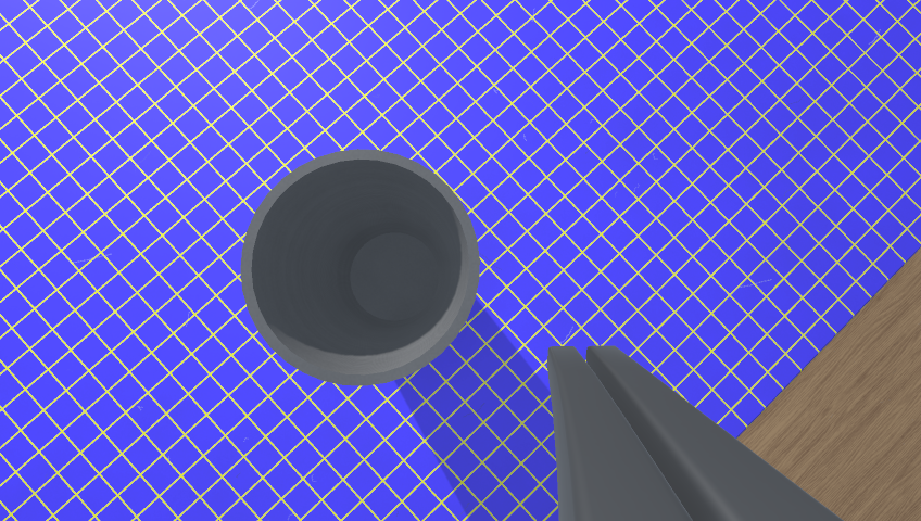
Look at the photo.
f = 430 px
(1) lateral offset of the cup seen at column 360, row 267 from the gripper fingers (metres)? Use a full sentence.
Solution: Measured sideways from the fingers, the position of the cup seen at column 360, row 267 is 0.07 metres left.
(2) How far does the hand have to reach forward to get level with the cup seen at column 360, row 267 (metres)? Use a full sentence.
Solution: The gripper's remaining advance to be level with the cup seen at column 360, row 267 is 0.10 metres.
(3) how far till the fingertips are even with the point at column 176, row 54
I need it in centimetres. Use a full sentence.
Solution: For the fingertips to be even with the point at column 176, row 54, the arm must advance 15 centimetres.
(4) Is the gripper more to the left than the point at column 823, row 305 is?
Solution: yes
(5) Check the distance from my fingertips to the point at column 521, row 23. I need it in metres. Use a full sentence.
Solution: The separation between the fingertips and the point at column 521, row 23 measures 0.18 metres.
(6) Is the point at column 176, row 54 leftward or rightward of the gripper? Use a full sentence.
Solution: In the photo, the point at column 176, row 54 is found to the left of the gripper.
